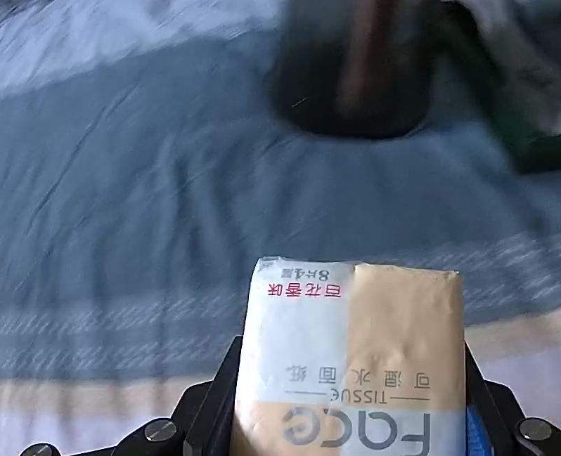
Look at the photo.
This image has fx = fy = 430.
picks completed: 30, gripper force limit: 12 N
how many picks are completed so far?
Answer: 30 picks
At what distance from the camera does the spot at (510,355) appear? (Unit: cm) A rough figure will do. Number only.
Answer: 19
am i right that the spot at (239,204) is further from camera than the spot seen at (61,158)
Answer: no
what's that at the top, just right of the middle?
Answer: a dark, cup-like container, blurry
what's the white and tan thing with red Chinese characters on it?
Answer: a pack of facial tissues
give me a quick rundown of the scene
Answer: The gripper is at the bottom of the view with a small white and tan packet between its black fingers. Below is a blue-grey cloth with pale bands. A dark cup-like container and something dark green sit blurred at the top.
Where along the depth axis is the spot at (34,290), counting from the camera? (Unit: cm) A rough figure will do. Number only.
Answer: 25
